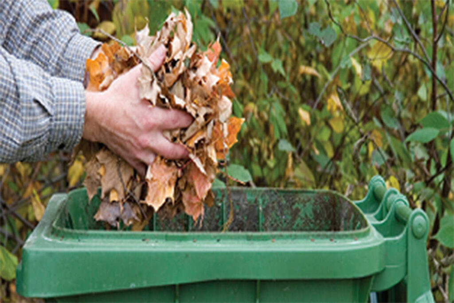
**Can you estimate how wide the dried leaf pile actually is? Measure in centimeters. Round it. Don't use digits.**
Twenty-five centimetres.

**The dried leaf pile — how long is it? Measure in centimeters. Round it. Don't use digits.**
Thirty-six centimetres.

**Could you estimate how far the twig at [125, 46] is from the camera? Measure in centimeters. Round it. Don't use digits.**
One hundred thirty-seven centimetres.

